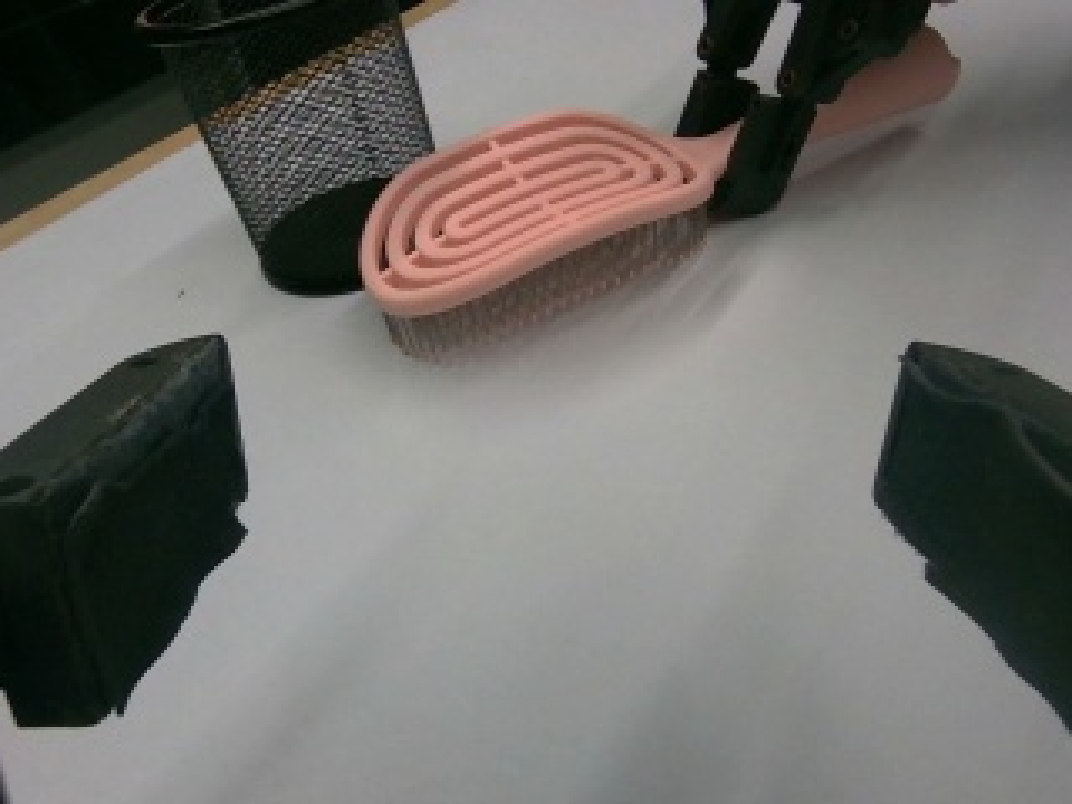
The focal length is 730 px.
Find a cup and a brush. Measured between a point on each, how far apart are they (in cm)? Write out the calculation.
Cup: at (293, 135), depth: about 24.1 cm
Brush: at (537, 192), depth: about 23.6 cm
Difference across the image: about 8.4 cm
Depth difference = 24.1 - 23.6 = 0.5 cm
Total distance = sqrt(difference across the image^2 + depth difference^2) = sqrt(8.4^2 + 0.5^2) = 8.4 cm
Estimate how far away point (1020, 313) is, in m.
0.208
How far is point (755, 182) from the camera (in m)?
0.250
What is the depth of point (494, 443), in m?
0.209
